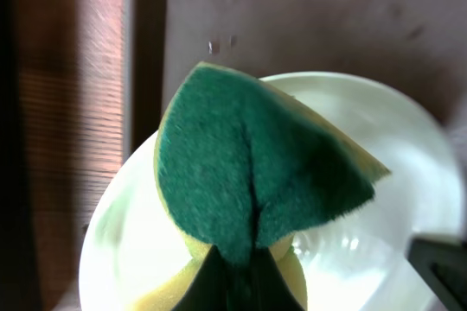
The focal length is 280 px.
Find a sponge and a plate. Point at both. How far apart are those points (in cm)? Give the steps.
Sponge: at (262, 173), depth ≈ 8.5 cm
Plate: at (362, 277), depth ≈ 17.4 cm
Difference across the image ≈ 9.9 cm
Depth difference = 17.4 − 8.5 = 8.9 cm
Straight-line distance = √(difference across the image² + depth difference²) = √(9.9² + 8.9²) = 13.3 cm
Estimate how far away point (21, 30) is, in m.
0.112
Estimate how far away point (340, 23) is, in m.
0.123
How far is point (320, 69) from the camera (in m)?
0.129
